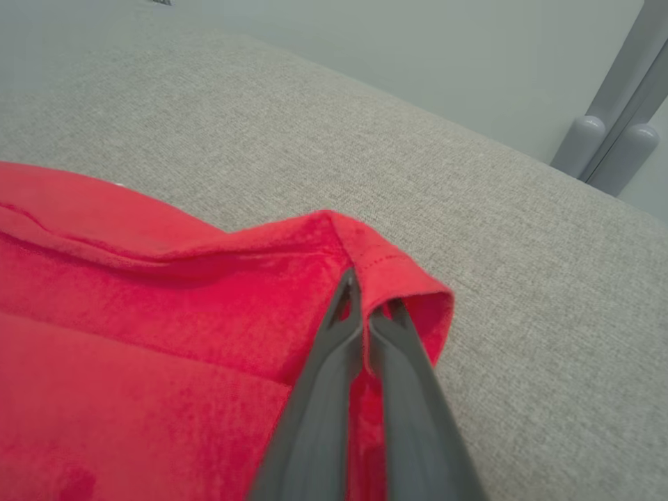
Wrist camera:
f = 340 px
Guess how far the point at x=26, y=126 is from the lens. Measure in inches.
That's 7.7 in.

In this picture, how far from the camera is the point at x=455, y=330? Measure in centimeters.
The camera is 11.8 cm from the point at x=455, y=330.

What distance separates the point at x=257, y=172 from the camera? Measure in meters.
The depth is 0.166 m.

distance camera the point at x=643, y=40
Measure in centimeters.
It's 30.4 cm away.

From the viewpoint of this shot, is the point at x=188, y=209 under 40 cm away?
yes

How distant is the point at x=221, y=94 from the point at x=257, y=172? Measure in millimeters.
Straight line: 76 mm.

